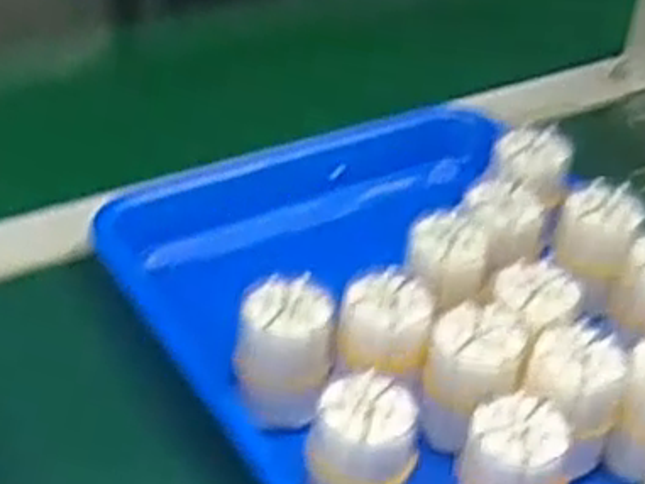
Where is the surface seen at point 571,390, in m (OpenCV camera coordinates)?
(0.098, 0.058, 0.455)

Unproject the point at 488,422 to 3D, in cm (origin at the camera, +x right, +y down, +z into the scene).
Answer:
(6.2, 6.8, 43.3)

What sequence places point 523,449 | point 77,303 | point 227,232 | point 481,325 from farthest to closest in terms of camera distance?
1. point 227,232
2. point 77,303
3. point 481,325
4. point 523,449

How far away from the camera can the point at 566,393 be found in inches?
17.92

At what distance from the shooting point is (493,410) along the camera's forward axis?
1.435 ft

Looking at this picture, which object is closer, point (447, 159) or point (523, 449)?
point (523, 449)

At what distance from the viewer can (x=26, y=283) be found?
0.537 m

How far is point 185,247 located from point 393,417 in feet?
0.650

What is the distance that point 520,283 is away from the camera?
0.497 m

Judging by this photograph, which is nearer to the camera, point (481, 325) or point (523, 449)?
point (523, 449)

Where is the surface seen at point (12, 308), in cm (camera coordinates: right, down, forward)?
(-14.2, 3.1, 52.4)

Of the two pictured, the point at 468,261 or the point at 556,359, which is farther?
the point at 468,261

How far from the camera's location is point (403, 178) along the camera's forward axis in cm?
64.9

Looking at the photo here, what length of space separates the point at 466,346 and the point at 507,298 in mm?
36

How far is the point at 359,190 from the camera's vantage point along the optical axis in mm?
640

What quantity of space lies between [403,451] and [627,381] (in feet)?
0.329

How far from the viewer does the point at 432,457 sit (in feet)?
1.637

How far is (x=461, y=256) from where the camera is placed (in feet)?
1.700

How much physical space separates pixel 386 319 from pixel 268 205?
16.5 cm

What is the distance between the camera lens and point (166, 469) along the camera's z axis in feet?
1.473

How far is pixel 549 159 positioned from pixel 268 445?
0.716 feet

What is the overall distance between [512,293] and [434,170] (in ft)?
0.578

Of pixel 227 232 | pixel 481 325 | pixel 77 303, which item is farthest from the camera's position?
pixel 227 232
